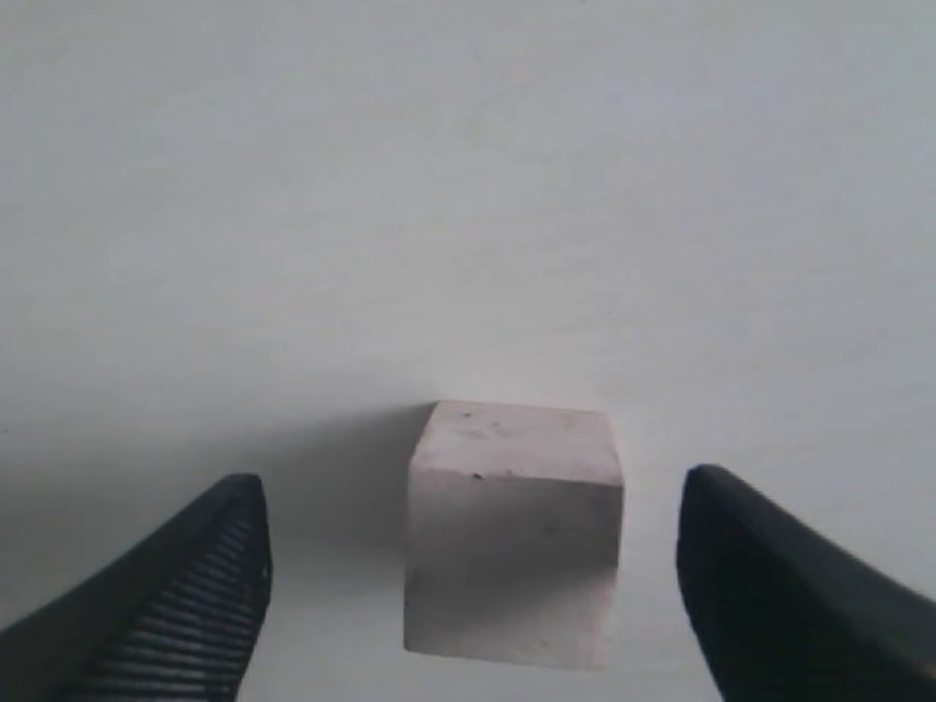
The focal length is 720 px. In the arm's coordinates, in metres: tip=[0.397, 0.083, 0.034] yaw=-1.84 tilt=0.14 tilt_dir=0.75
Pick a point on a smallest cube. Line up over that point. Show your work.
Smallest cube: pixel (512, 534)
Spot straight below the gripper: (481, 482)
Gap right in the image ~ 0.006 m
Gap up in the image ~ -0.009 m
Image right, in the arm's axes = (cos(yaw), sin(yaw)) = (cos(-1.84), sin(-1.84)) = (-0.266, -0.964)
Image up, in the arm's axes = (-sin(yaw), cos(yaw)) = (0.964, -0.266)
Move = gap right * image right + gap up * image up = 0.006 * (-0.266, -0.964) + (-0.009) * (0.964, -0.266) = (-0.010, -0.003) m
Target = tip + move = (0.397, 0.083) + (-0.010, -0.003) = (0.387, 0.080) m
Distance to move = sqrt((-0.010)**2 + (-0.003)**2) = 0.010 m
Already lined up (within 0.02 m)? 0.010 < 0.02, so yes
